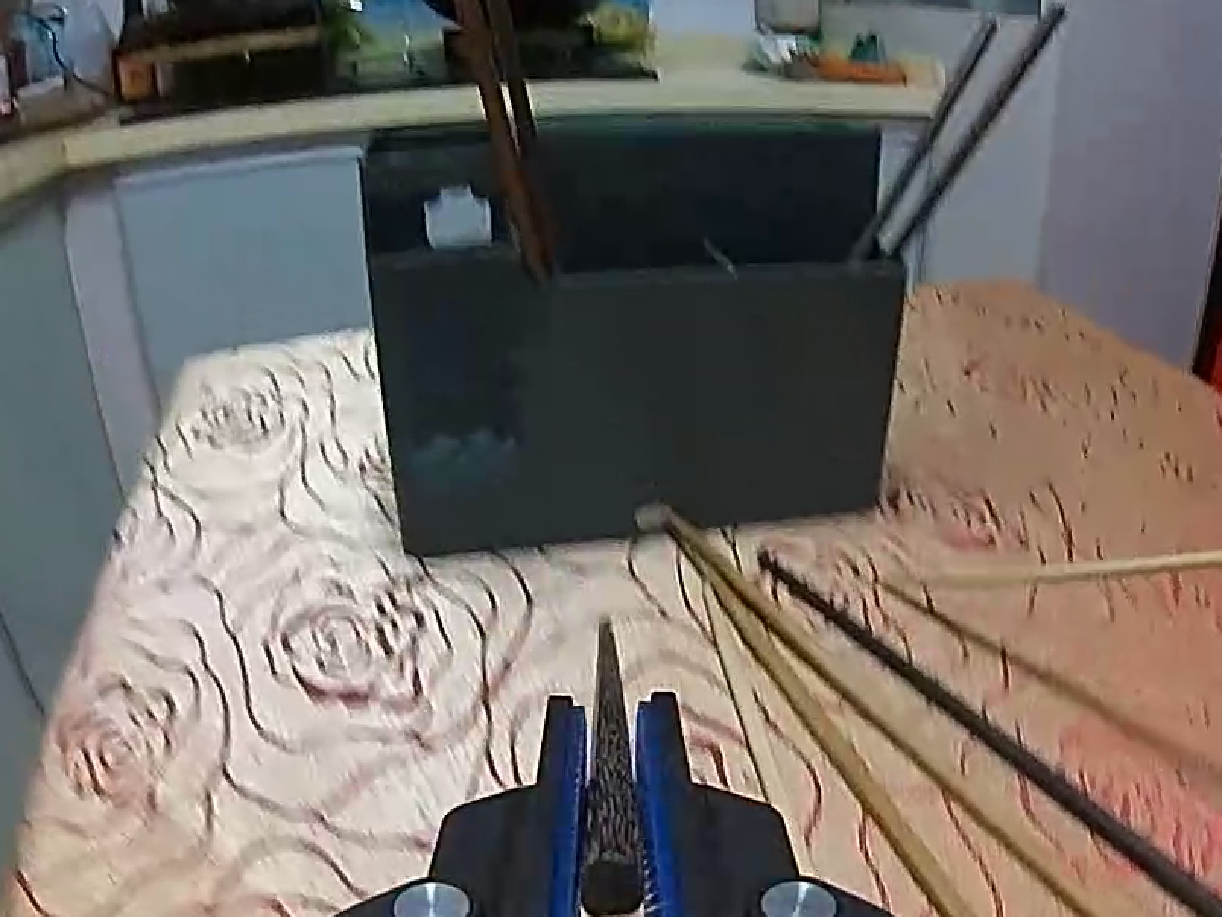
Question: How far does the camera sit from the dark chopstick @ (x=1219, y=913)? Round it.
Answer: Maybe 20 cm.

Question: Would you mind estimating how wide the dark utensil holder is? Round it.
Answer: Approximately 21 cm.

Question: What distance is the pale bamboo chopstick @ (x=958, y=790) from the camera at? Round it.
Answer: Estimated at 26 cm.

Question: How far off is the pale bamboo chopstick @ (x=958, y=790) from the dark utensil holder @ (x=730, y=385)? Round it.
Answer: Just about 18 cm.

